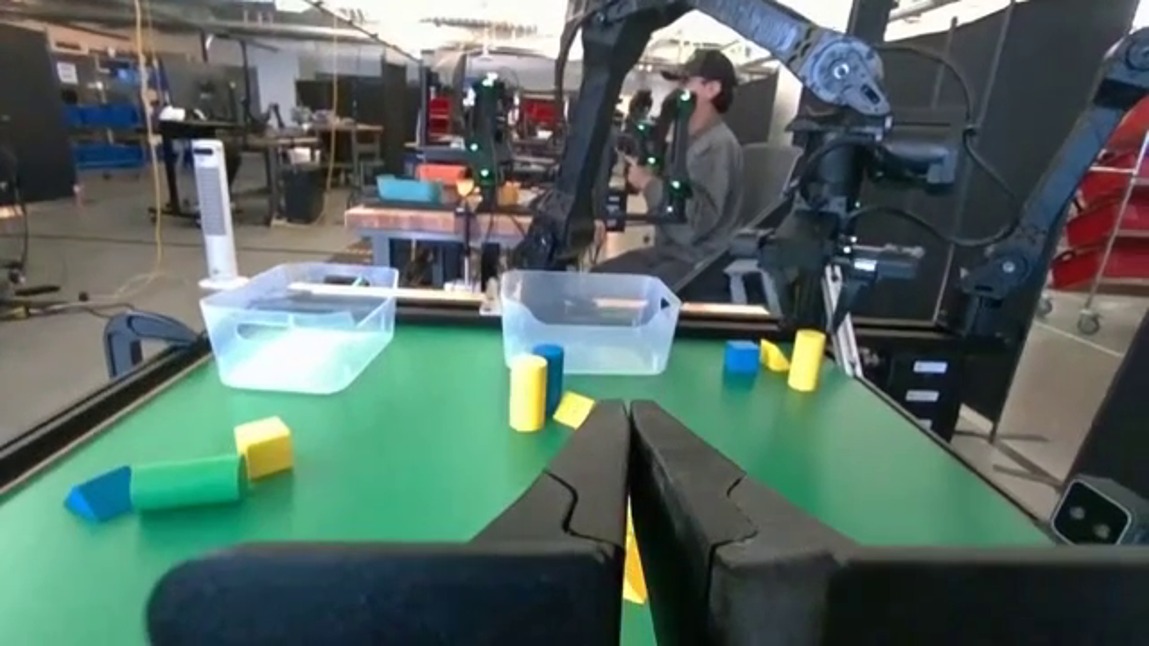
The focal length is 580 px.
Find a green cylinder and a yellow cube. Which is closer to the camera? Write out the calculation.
Green cylinder: at (185, 483), depth ≈ 38.0 cm
Yellow cube: at (261, 436), depth ≈ 42.5 cm
Compare the depths: 38.0 < 42.5
Closer to the camera: green cylinder
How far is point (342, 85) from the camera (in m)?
4.619
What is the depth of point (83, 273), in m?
3.566
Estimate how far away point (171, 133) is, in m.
4.498
